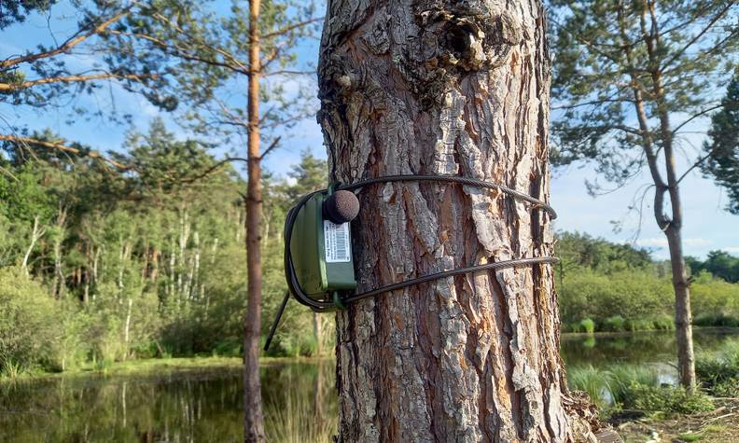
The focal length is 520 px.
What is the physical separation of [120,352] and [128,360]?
401 millimetres

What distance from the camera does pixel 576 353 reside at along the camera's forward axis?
14.0m

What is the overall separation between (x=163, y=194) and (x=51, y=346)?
30.2 feet

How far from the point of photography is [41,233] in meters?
19.7

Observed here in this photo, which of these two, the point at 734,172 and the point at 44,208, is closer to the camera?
the point at 734,172

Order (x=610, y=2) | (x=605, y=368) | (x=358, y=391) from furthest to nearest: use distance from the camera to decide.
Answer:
(x=605, y=368) > (x=610, y=2) > (x=358, y=391)

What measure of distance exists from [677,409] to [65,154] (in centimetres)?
803

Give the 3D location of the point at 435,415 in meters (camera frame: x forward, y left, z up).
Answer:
(0.83, -0.10, -0.31)

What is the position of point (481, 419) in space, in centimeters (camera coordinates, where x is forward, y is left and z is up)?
(82, -18, -31)

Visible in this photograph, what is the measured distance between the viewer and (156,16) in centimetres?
623

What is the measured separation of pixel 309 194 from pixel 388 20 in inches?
13.8

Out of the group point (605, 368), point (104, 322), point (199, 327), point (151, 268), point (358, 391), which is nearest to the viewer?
point (358, 391)

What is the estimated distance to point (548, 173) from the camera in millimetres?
1028

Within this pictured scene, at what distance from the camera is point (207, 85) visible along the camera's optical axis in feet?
22.6

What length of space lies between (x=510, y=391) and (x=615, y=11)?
725 cm

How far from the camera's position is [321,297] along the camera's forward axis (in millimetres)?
954

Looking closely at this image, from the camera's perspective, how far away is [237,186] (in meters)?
18.5

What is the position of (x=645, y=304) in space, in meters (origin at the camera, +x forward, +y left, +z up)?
(22.09, -11.72, -3.53)

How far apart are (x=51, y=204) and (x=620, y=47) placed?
66.0 ft

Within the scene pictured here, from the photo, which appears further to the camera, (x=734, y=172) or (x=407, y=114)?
(x=734, y=172)

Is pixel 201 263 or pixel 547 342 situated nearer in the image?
pixel 547 342

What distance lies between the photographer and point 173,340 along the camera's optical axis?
63.8 feet

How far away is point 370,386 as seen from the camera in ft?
2.91
